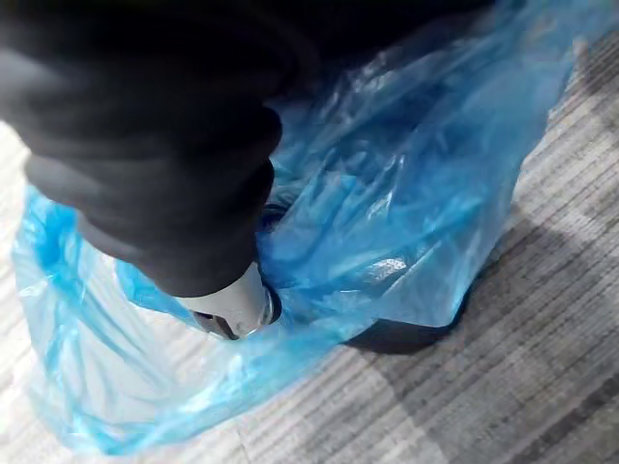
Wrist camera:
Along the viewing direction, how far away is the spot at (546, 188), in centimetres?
33.0 cm
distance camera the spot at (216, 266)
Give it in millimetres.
86 mm
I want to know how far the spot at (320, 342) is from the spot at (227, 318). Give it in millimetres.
54 mm
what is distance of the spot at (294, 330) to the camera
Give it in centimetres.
13.8 cm
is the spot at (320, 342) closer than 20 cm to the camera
Yes
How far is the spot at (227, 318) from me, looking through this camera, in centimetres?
10.1 cm
